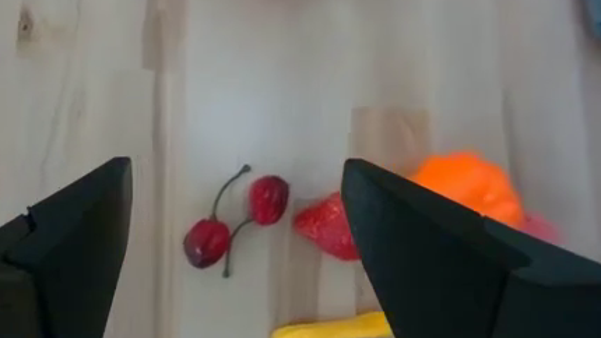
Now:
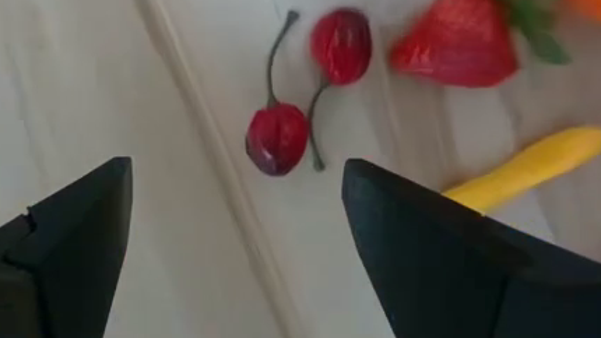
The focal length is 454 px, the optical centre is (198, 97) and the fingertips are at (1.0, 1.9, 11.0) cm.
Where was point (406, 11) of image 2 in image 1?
[313, 195]
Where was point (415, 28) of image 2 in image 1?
[315, 206]
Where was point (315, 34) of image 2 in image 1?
[255, 185]
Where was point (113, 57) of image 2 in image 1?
[122, 146]
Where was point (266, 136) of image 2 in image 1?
[200, 238]
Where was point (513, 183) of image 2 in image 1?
[346, 333]
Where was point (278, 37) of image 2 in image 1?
[232, 177]
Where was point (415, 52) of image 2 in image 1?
[310, 221]
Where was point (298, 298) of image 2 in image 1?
out of view
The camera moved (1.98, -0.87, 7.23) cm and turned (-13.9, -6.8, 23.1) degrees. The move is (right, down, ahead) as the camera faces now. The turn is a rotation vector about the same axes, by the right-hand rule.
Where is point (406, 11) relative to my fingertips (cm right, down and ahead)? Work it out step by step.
Match in image 1: (313, 195)
Lens distortion: small
Without the rotation = (313, 195) rotated by (13.9, 6.8, -23.1) degrees = (378, 23)
Parallax in x = 378 - 406 = -28 px
Pixels from centre = 378 - 198 = 180 px
Depth = (focal length * move right - pixels from centre * move ahead) / parallax = (454 * 1.98 - 180 * 7.23) / (-28) = (898.92 - 1301.4) / (-28) = -402.48 / (-28) = 14.4 cm
Right of the camera = (x - centre x) * depth / focal length = (406 - 198) * 14.4 / 454 = 6.6 cm
Down from the camera = (y - centre y) * depth / focal length = (11 - 97) * 14.4 / 454 = -2.7 cm
From the fingertips = (right, down, depth) - fingertips = (6.6, -2.7, 14.4) - (1.0, 1.9, 11.0) = (5.6, -4.6, 3.4) cm
Between the fingers? no
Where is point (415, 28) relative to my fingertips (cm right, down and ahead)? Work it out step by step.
Match in image 1: (315, 206)
Lens distortion: small
Without the rotation = (315, 206) rotated by (13.9, 6.8, -23.1) degrees = (384, 32)
Parallax in x = 384 - 415 = -31 px
Pixels from centre = 384 - 198 = 186 px
Depth = (focal length * move right - pixels from centre * move ahead) / parallax = (454 * 1.98 - 186 * 7.23) / (-31) = (898.92 - 1344.78) / (-31) = -445.86 / (-31) = 14.4 cm
Right of the camera = (x - centre x) * depth / focal length = (415 - 198) * 14.4 / 454 = 6.9 cm
Down from the camera = (y - centre y) * depth / focal length = (28 - 97) * 14.4 / 454 = -2.2 cm
From the fingertips = (right, down, depth) - fingertips = (6.9, -2.2, 14.4) - (1.0, 1.9, 11.0) = (5.9, -4.1, 3.4) cm
Between the fingers? no
